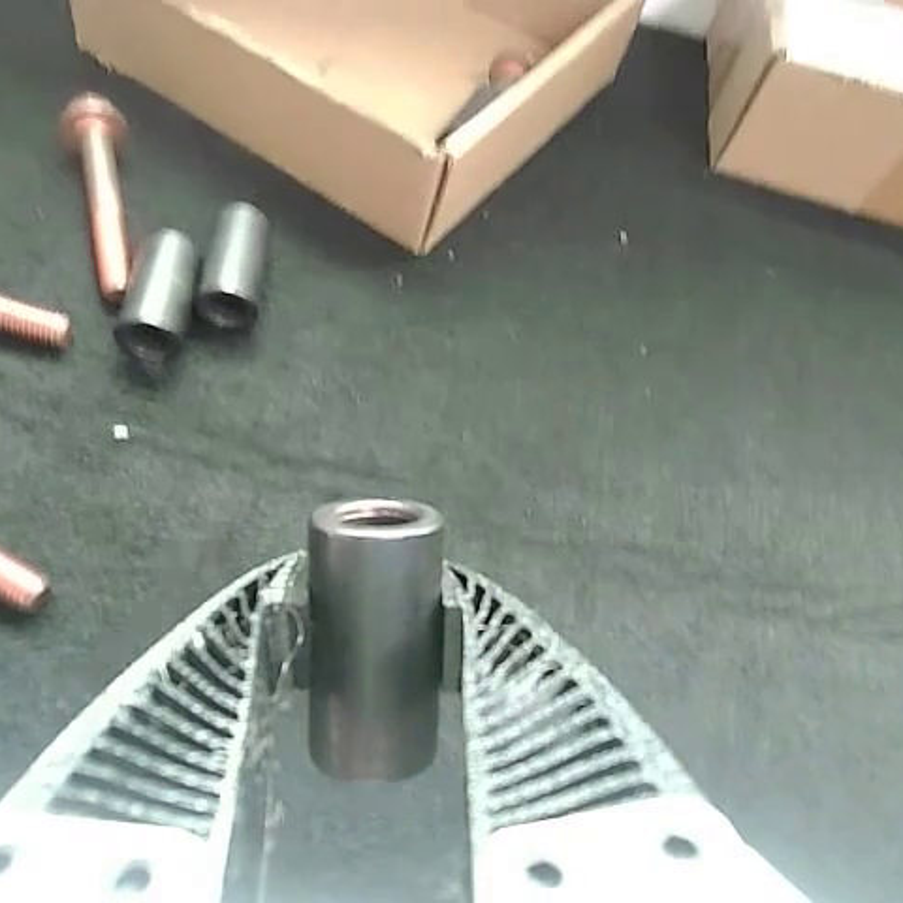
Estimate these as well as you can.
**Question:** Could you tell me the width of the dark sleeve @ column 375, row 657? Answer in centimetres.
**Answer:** around 1.9cm

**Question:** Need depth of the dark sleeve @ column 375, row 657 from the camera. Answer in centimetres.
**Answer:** around 11.8cm

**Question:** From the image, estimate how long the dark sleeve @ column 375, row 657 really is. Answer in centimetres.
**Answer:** around 3.9cm

